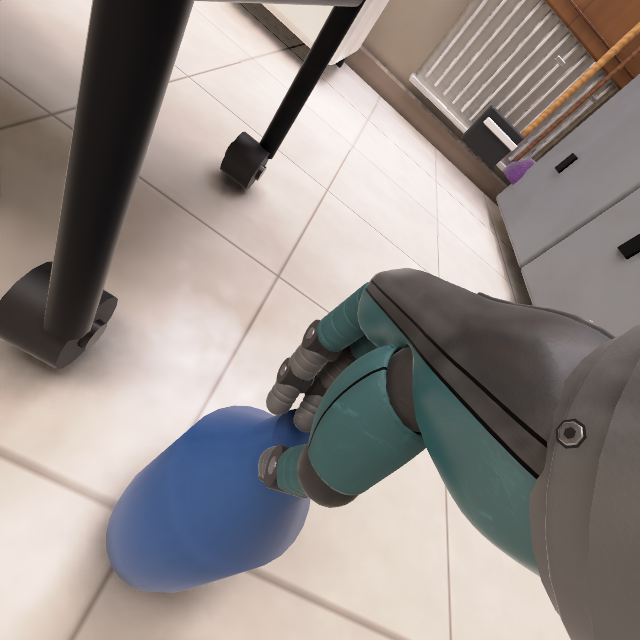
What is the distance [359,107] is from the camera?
1.610 m

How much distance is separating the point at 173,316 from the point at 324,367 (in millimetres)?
352

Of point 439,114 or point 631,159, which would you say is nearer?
point 631,159

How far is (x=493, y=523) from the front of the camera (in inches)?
2.39

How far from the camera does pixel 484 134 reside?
5.614ft

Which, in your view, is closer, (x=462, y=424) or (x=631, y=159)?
(x=462, y=424)

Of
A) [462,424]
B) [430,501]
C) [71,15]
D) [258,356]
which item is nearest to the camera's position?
[462,424]

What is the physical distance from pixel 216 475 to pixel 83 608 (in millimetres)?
215

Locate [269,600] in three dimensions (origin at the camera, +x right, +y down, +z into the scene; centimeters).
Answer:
(-5.1, 28.5, 36.6)

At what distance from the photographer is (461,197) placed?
70.83 inches

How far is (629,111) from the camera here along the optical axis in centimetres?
135.6

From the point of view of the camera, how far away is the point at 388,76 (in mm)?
1928

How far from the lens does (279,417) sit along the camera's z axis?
193 millimetres

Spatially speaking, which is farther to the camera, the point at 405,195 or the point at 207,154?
the point at 405,195

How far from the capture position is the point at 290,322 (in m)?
0.604

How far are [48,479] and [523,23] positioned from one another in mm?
2215

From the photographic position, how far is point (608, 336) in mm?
70

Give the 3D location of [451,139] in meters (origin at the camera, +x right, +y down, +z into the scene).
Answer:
(0.748, -1.027, 2.050)

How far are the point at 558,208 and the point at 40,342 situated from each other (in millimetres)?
1623

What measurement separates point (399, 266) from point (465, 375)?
0.926 m

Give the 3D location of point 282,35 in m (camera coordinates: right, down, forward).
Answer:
(-0.159, -1.204, 1.525)

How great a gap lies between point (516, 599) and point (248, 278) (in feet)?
2.165

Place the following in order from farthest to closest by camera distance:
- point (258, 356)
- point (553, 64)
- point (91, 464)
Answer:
point (553, 64) → point (258, 356) → point (91, 464)
